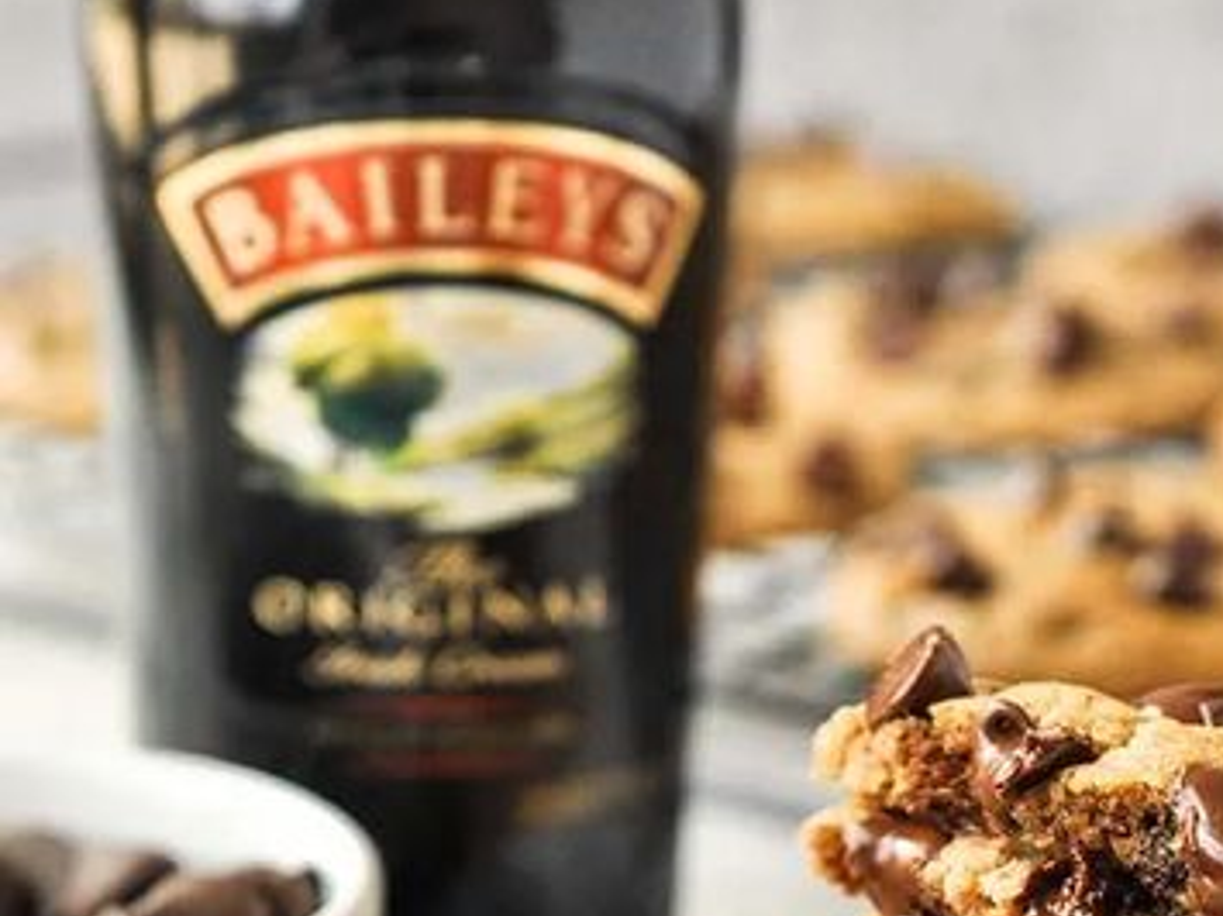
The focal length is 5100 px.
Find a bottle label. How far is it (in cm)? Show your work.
Position in the image: (442, 435)
Edge pixels: (422, 118), (463, 779)
Size in pixels = sqrt((463 - 422)^2 + (779 - 118)^2) = 662 px
True size ≈ 7.0 cm
Depth = focal length * true size / size in pixels = 5100 * 7.0 / 662 = 53.9 cm
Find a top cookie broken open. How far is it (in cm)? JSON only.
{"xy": [1117, 866], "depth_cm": 42.8}
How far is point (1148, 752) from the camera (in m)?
0.428
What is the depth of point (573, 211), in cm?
53.0
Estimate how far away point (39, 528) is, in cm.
71.7
